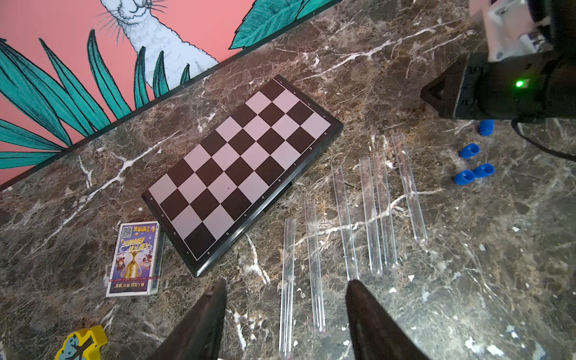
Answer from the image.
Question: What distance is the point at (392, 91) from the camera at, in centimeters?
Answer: 34.8 cm, roughly.

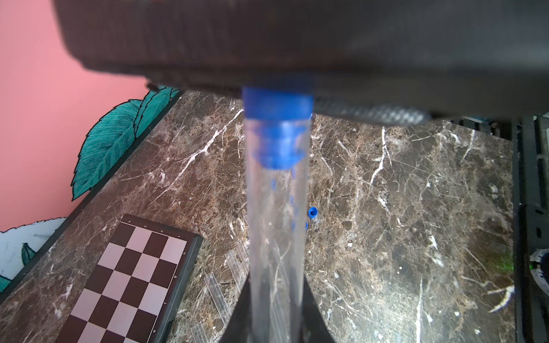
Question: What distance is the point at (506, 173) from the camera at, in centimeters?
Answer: 37.8 cm, roughly.

